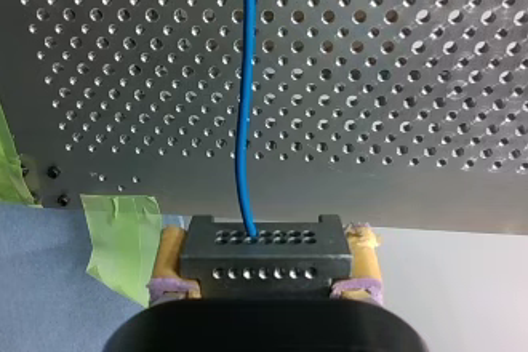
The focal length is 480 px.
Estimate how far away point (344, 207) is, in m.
0.401
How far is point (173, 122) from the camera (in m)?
0.376
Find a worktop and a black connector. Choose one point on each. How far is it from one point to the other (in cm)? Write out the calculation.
Worktop: pixel (418, 88), depth ≈ 33.5 cm
Black connector: pixel (264, 248), depth ≈ 12.1 cm
Gap across the image ≈ 13.3 cm
Depth gap = 33.5 − 12.1 = 21.4 cm
Total distance = √(gap across the image² + depth gap²) = √(13.3² + 21.4²) = 25.2 cm
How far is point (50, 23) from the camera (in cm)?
34.3
